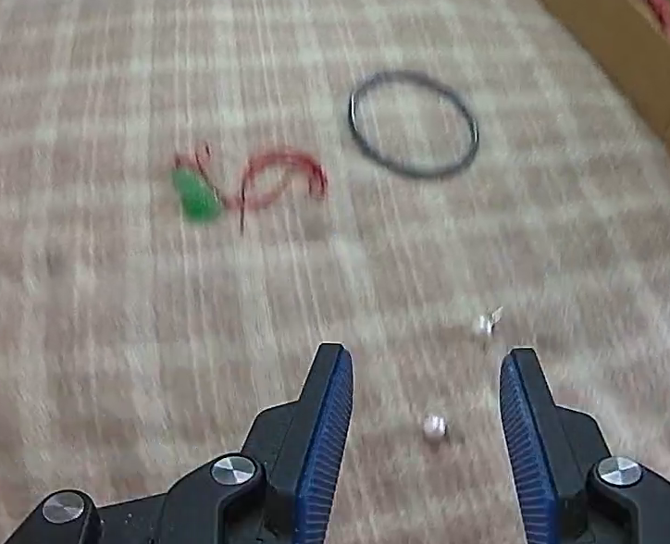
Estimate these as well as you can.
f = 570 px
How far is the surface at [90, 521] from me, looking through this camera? 0.072 m.
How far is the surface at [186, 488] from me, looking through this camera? 0.079 m.
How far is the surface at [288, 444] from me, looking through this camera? 0.089 m.
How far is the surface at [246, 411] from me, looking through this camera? 0.213 m.
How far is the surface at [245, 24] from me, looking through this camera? 0.308 m.
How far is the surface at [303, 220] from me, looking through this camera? 0.256 m.
